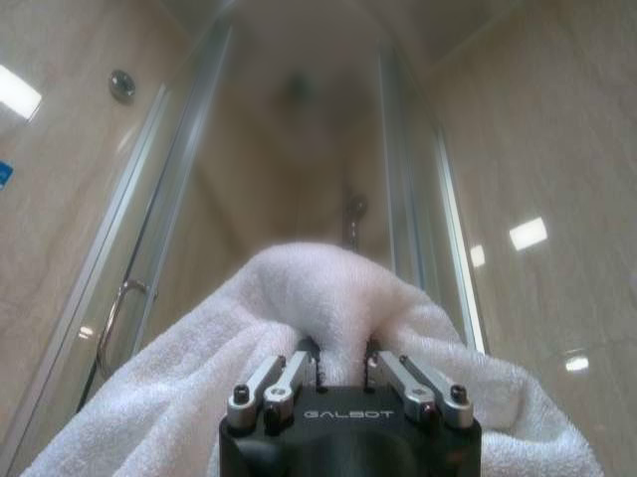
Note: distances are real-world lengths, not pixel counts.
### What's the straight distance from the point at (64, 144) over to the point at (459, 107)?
145.7 cm

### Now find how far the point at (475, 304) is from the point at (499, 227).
22.9 cm

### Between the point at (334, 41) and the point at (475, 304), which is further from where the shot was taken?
the point at (334, 41)

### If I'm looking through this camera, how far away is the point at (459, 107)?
135.8 cm

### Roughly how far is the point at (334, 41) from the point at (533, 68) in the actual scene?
80.0 cm

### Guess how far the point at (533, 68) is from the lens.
120.3 cm

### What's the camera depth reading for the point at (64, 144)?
101.9 cm

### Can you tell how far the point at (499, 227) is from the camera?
106.9 cm

